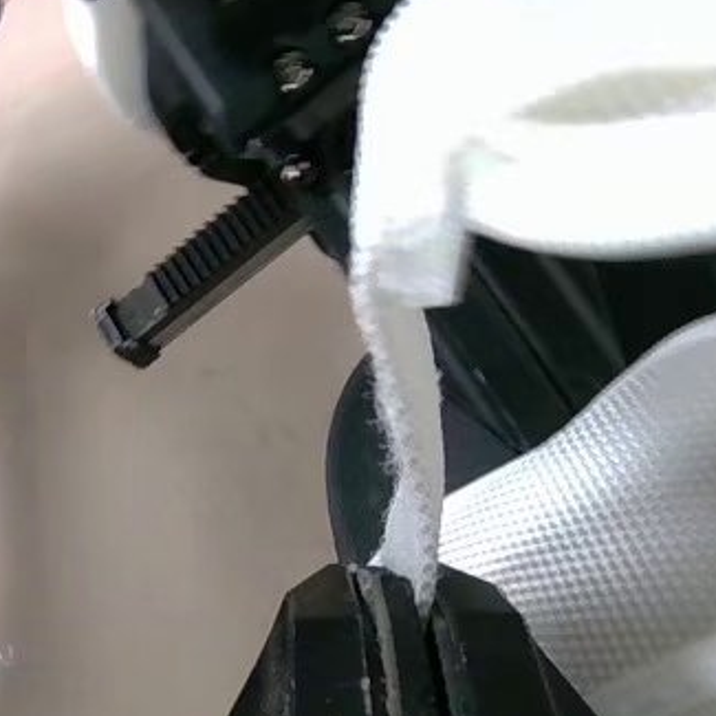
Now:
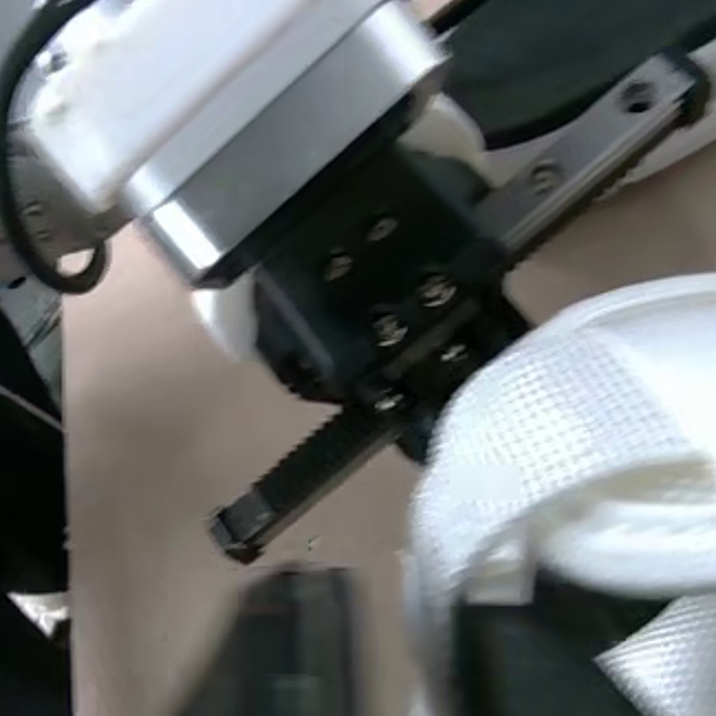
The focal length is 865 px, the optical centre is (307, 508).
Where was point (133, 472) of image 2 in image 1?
[40, 284]
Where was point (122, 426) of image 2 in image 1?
[30, 233]
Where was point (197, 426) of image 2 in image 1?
[111, 232]
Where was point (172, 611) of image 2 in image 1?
[77, 436]
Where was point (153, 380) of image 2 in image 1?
[65, 181]
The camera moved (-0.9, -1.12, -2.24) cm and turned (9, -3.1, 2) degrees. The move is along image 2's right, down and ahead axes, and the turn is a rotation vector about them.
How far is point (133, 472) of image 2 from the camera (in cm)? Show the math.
In image 1: (40, 284)
Lens distortion: small
Without the rotation = (40, 284) rotated by (-9, 3.1, -2) degrees = (92, 435)
Disparity in x = 92 - 133 = -41 px
Pixels from centre = 92 - 307 = -215 px
Depth = (focal length × move right - pixels from centre × move ahead) / disparity = (865 × (-0.9) - (-215) × (-2.24)) / (-41) = (-778.5 - 481.6) / (-41) = -1260.1 / (-41) = 30.7 cm
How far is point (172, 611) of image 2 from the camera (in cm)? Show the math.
In image 1: (77, 436)
Lens distortion: small
Without the rotation = (77, 436) rotated by (-9, 3.1, -2) degrees = (127, 579)
Disparity in x = 127 - 172 = -45 px
Pixels from centre = 127 - 307 = -180 px
Depth = (focal length × move right - pixels from centre × move ahead) / disparity = (865 × (-0.9) - (-180) × (-2.24)) / (-45) = (-778.5 - 403.2) / (-45) = -1181.7 / (-45) = 26.3 cm
